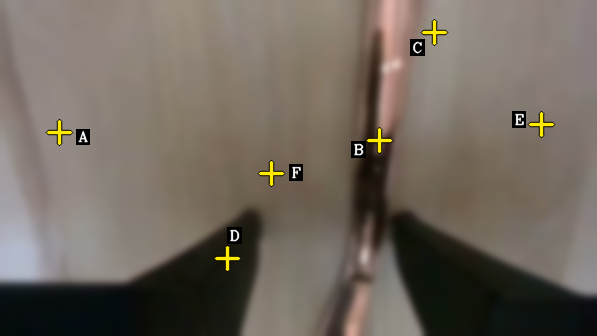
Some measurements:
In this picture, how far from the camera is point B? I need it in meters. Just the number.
0.082
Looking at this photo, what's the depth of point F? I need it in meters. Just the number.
0.085
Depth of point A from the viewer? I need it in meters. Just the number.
0.083
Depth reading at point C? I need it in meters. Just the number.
0.074
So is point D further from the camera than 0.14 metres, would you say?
No.
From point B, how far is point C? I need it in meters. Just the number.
0.030
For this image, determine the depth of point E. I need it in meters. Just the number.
0.080
